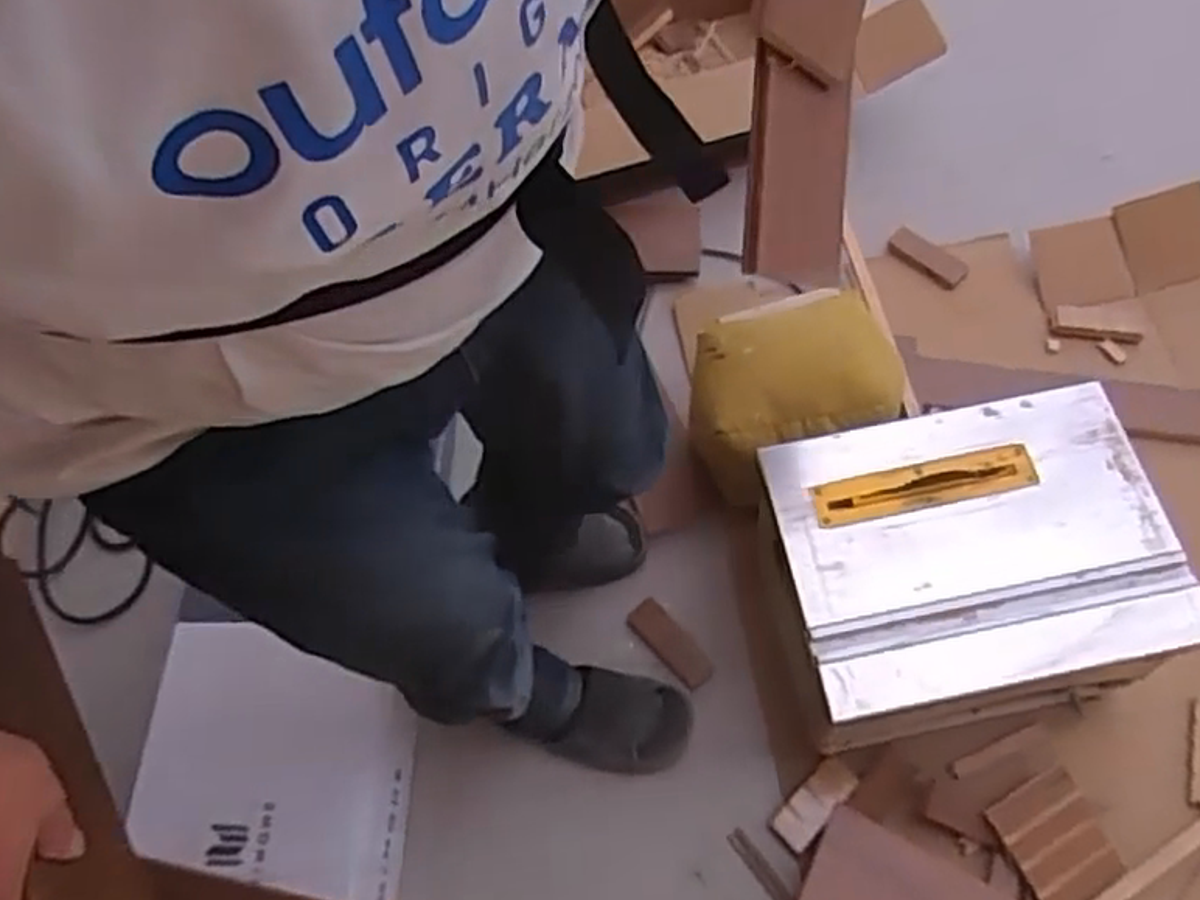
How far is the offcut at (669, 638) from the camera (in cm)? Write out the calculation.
Edges: (636, 606), (708, 681)
Actual span ≈ 13.5 cm
Span in pixels = sqrt((708 - 636)^2 + (681 - 606)^2) = 104 px
Focal length ≈ 1020 px
Depth = focal length * actual span / span in pixels = 1020 * 13.5 / 104 = 132.4 cm
